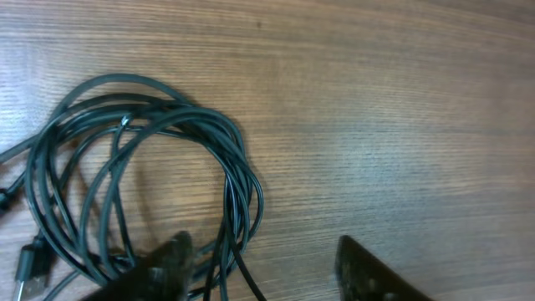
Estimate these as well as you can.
How much does the wrist need to advance for the fingertips to be even with the small plug at <36, 256> (inches)?
Answer: Close to 1.0 inches.
Please state the horizontal and vertical adjustment that aligns the gripper's axis with the small plug at <36, 256>. Measure in inches.
Answer: I'd say 4.5 inches left and 1.3 inches down.
